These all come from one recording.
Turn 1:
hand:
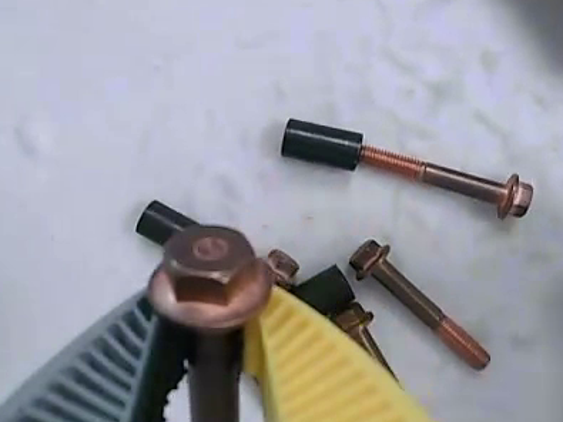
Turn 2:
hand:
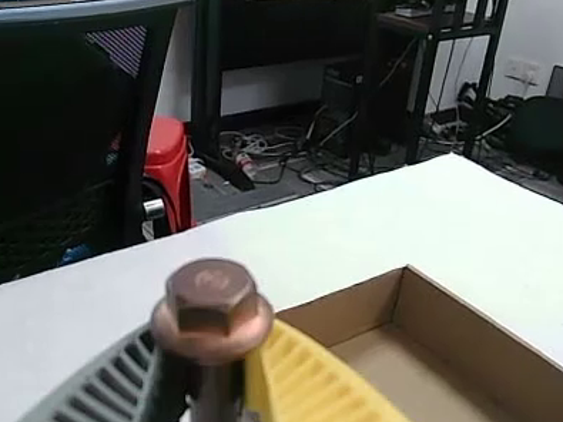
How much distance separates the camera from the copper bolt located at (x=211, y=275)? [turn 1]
About 0.107 m.
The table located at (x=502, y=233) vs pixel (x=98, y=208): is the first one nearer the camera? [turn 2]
Yes.
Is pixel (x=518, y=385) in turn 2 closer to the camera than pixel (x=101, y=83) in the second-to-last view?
No.
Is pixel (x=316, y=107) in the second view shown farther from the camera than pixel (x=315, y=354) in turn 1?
Yes.
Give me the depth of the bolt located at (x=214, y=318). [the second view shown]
About 0.110 m.
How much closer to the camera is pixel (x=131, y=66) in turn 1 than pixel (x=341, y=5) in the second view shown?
2.560 m.
